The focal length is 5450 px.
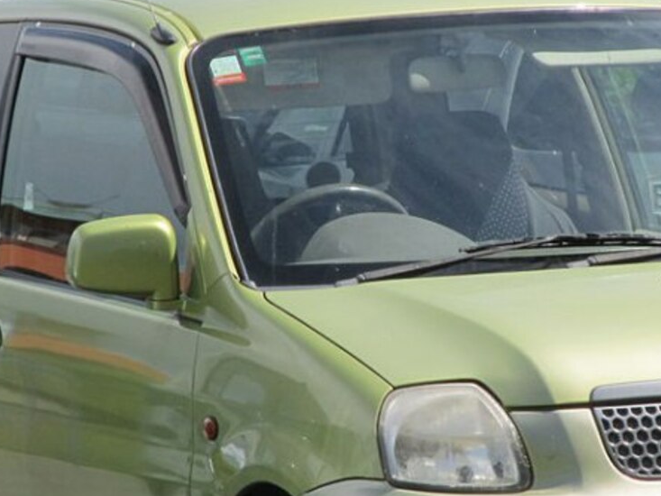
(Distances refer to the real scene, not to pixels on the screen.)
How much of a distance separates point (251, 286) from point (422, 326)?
26.7 inches

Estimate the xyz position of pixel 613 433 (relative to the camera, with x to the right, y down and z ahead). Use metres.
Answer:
(0.54, 0.35, 10.32)

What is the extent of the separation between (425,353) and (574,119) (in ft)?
7.13

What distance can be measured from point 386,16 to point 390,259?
1189 millimetres

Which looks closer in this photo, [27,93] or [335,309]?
[335,309]

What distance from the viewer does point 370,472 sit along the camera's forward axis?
403 inches

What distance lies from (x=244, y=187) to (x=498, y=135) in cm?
76

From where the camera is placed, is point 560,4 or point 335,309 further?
point 560,4

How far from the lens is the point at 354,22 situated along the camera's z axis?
12521mm

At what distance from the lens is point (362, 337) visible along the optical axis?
10.7 meters

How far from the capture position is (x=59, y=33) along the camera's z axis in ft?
43.0

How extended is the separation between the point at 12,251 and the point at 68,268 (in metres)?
1.36

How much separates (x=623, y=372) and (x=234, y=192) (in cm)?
156

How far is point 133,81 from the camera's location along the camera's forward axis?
12.4m

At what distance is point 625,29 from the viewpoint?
42.6 ft

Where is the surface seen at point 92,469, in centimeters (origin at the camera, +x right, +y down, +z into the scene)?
(-51, 48, 1180)

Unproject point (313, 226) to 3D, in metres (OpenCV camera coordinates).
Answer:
(-0.04, -0.05, 11.67)

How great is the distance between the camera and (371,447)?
1024 centimetres

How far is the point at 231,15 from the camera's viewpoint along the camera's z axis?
41.1ft

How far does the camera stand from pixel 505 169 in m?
12.1
